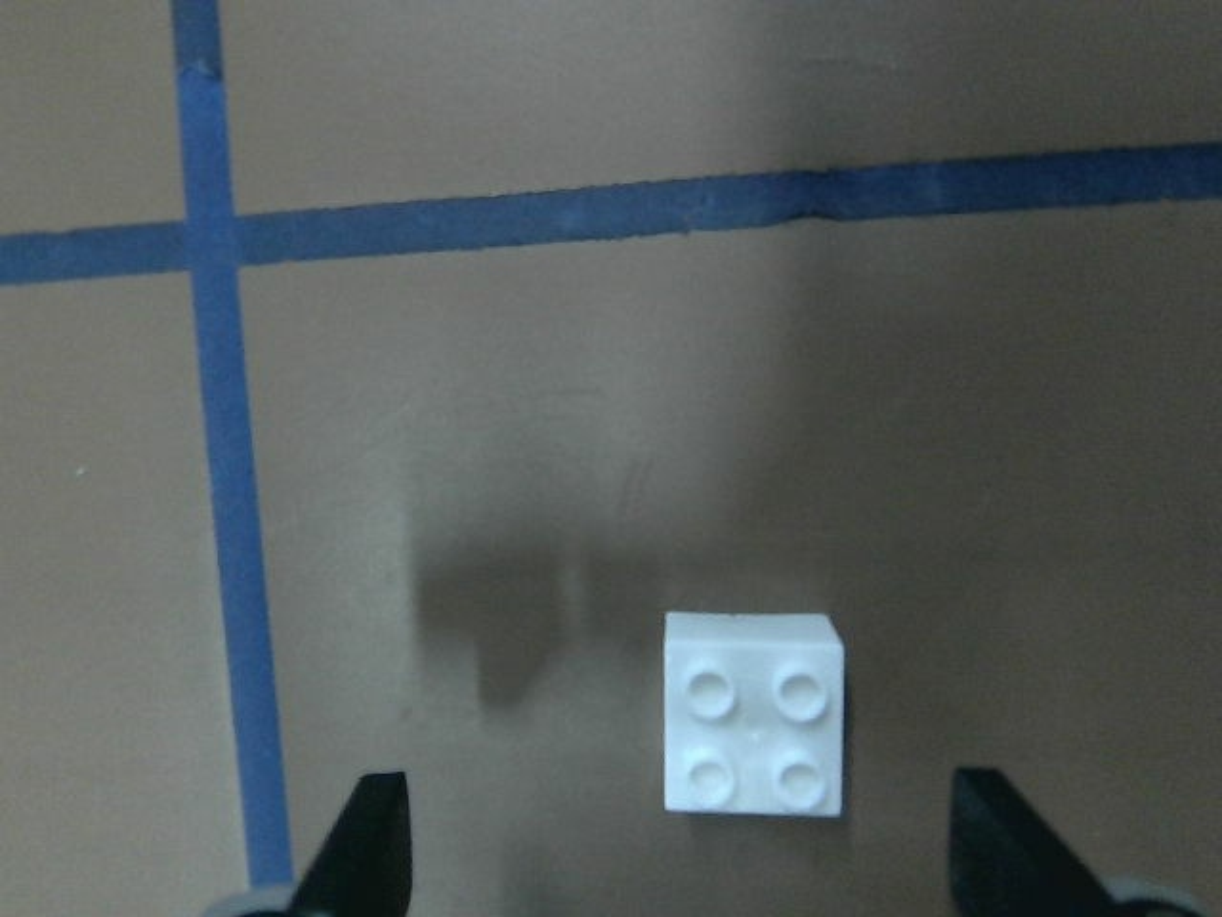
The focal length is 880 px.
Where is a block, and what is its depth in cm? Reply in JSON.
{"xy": [753, 679], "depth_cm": 16.1}
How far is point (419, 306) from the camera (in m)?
0.17
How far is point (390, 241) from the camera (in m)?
0.17
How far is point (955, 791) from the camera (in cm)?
14.3
